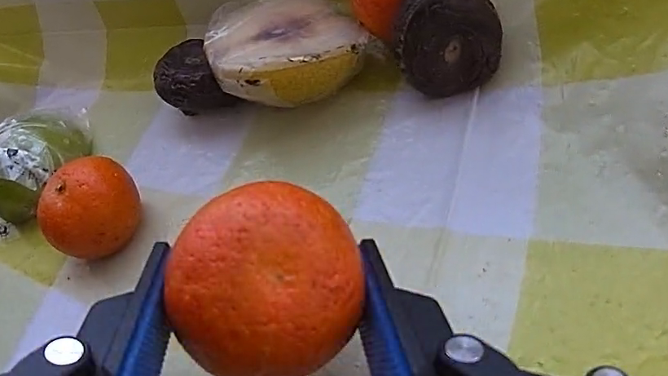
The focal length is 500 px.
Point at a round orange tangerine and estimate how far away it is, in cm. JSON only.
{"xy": [265, 280], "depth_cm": 9.1}
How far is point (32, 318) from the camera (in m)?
0.182
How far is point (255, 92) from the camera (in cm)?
18.0
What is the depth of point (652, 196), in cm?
11.3
